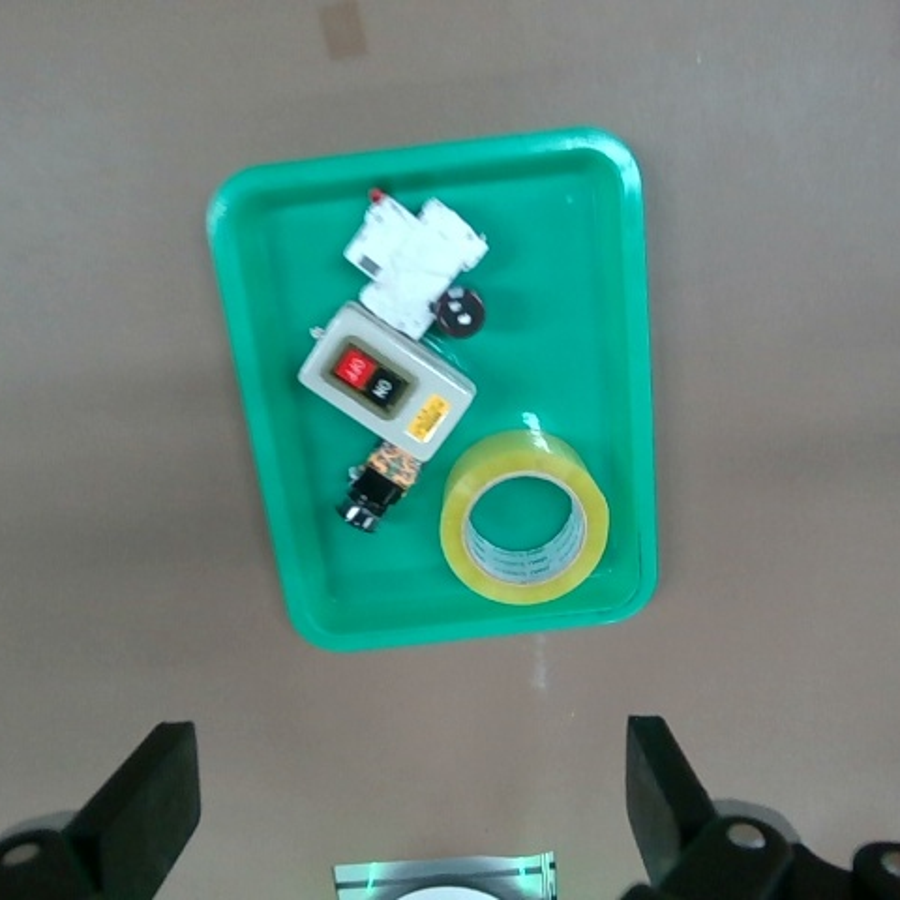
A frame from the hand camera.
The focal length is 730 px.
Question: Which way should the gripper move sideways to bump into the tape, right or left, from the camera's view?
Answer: right

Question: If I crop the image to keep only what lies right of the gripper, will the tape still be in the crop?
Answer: yes

